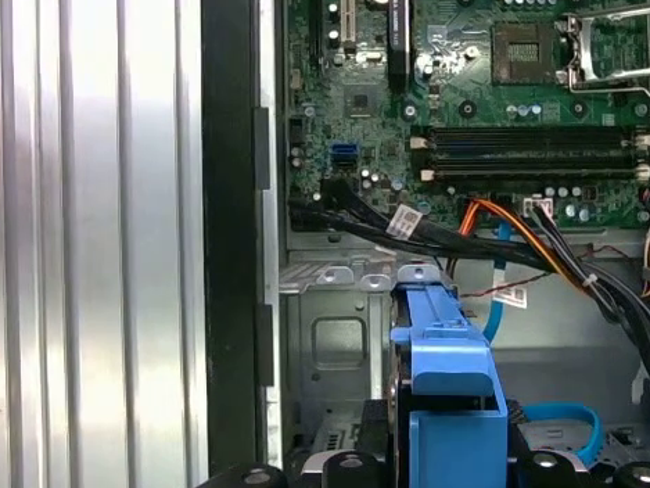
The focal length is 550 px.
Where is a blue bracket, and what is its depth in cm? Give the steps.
Position in the image: (456, 445)
Opposite edges: (411, 416), (505, 407)
Span in pixels = √((505 − 411)² + (416 − 407)²) = 94 px
Real span ≈ 2.0 cm
Distance from the camera = focal length × real span ÷ span in pixels = 550 × 2.0 ÷ 94 = 11.7 cm
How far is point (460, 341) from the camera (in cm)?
13.0
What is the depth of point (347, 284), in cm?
22.5
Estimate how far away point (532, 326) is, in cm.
38.6
